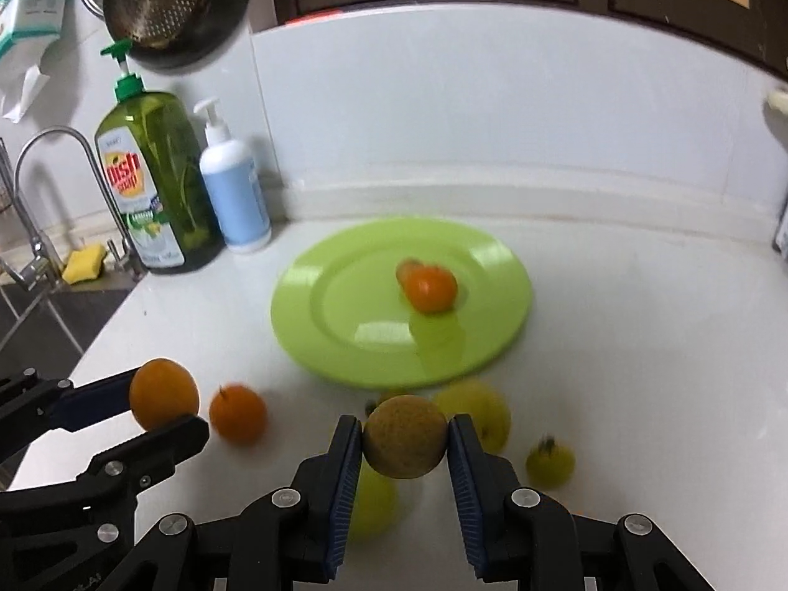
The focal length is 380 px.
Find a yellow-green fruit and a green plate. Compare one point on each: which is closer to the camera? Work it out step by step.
Yellow-green fruit: pixel (472, 398), depth ≈ 20.4 cm
Green plate: pixel (341, 313), depth ≈ 32.5 cm
Comparison: 20.4 < 32.5
Closer to the camera: yellow-green fruit
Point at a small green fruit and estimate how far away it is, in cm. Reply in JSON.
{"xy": [548, 463], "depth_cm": 19.2}
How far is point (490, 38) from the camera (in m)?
0.31
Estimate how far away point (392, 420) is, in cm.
11.1
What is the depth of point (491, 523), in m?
0.07
